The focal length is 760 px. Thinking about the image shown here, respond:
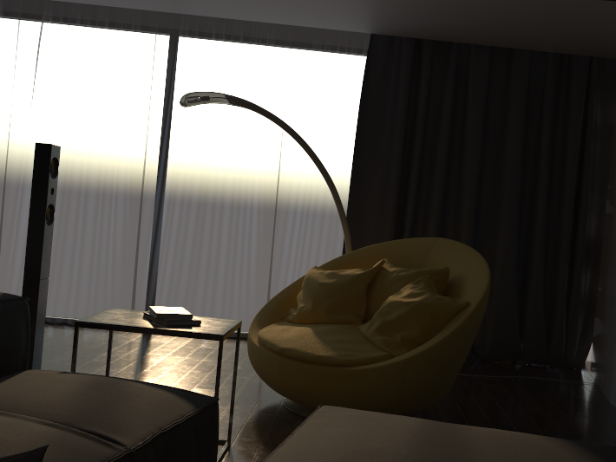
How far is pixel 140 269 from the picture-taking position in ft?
20.7

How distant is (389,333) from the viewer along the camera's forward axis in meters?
3.94

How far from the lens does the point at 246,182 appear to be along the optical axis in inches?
250

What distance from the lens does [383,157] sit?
5993 millimetres

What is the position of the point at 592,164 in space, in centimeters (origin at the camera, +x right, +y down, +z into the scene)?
(226, -53, 596)

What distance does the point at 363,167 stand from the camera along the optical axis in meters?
5.99

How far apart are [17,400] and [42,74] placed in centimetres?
449

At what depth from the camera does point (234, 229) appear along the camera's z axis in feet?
20.7

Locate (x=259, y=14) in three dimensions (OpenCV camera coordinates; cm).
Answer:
(-35, -158, 557)

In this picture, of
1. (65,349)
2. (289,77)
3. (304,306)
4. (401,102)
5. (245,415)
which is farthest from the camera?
(289,77)

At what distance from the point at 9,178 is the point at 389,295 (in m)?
3.56

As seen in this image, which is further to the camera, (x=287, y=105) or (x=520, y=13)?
(x=287, y=105)

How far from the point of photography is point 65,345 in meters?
5.46

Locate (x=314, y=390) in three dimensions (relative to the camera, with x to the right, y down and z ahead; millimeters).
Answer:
(33, 798, 3830)

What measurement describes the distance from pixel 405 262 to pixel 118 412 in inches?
106

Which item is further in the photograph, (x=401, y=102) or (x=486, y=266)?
(x=401, y=102)

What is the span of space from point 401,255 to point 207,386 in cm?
142

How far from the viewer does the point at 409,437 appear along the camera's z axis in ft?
7.35

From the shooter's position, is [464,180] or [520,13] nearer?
[520,13]

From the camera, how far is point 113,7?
6.25 m

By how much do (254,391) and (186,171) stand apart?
240 centimetres

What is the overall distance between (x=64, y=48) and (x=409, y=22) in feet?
9.38

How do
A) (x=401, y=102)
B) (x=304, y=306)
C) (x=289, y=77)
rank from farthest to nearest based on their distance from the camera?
(x=289, y=77) → (x=401, y=102) → (x=304, y=306)
